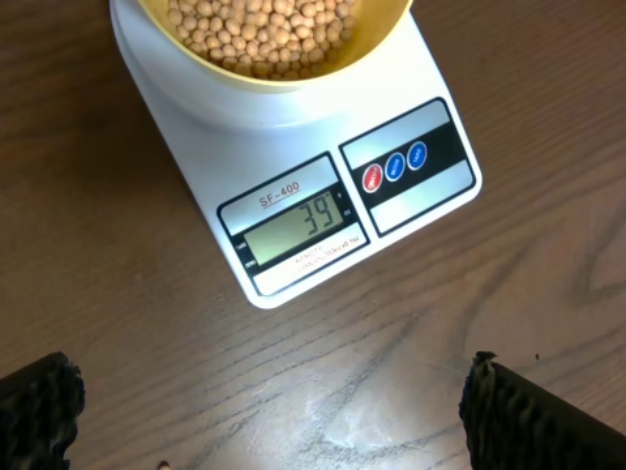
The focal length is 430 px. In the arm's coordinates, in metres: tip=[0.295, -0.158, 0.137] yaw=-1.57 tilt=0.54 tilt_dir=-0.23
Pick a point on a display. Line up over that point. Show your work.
Display: pixel (311, 219)
Spot straight below the gripper: (241, 313)
Error right in the picture ≈ 0.035 m
Error up in the picture ≈ 0.051 m
Picture right, in the arm's axes = (cos(yaw), sin(yaw)) = (cos(-1.57), sin(-1.57)) = (0.001, -1.000)
Picture up, in the arm's axes = (-sin(yaw), cos(yaw)) = (1.000, 0.001)
Move = error right · picture right + error up · picture up = 0.035 · (0.001, -1.000) + 0.051 · (1.000, 0.001) = (0.051, -0.035) m
Goal = tip + move = (0.295, -0.158) + (0.051, -0.035) = (0.346, -0.193) m
Length of the move = √(0.051² + (-0.035)²) = 0.062 m
Lined up before moving (within 0.02 m)? 0.062 ≥ 0.02, so no
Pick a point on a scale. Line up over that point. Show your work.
Scale: pixel (325, 167)
Spot straight below the gripper: (241, 313)
Error right in the picture ≈ 0.042 m
Error up in the picture ≈ 0.079 m
Picture right, in the arm's axes = (cos(yaw), sin(yaw)) = (cos(-1.57), sin(-1.57)) = (0.001, -1.000)
Picture up, in the arm's axes = (-sin(yaw), cos(yaw)) = (1.000, 0.001)
Move = error right · picture right + error up · picture up = 0.042 · (0.001, -1.000) + 0.079 · (1.000, 0.001) = (0.079, -0.042) m
Goal = tip + move = (0.295, -0.158) + (0.079, -0.042) = (0.374, -0.200) m
Length of the move = √(0.079² + (-0.042)²) = 0.089 m
Lined up before moving (within 0.02 m)? 0.089 ≥ 0.02, so no
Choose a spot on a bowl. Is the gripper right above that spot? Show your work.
Bowl: pixel (381, 21)
Spot straight below the gripper: (241, 313)
Error right in the picture ≈ 0.053 m
Error up in the picture ≈ 0.130 m
Picture right, in the arm's axes = (cos(yaw), sin(yaw)) = (cos(-1.57), sin(-1.57)) = (0.001, -1.000)
Picture up, in the arm's axes = (-sin(yaw), cos(yaw)) = (1.000, 0.001)
Move = error right · picture right + error up · picture up = 0.053 · (0.001, -1.000) + 0.130 · (1.000, 0.001) = (0.130, -0.053) m
Goal = tip + move = (0.295, -0.158) + (0.130, -0.053) = (0.425, -0.211) m
Length of the move = √(0.130² + (-0.053)²) = 0.140 m
Lined up (within 0.02 m)? 0.140 ≥ 0.02, so no
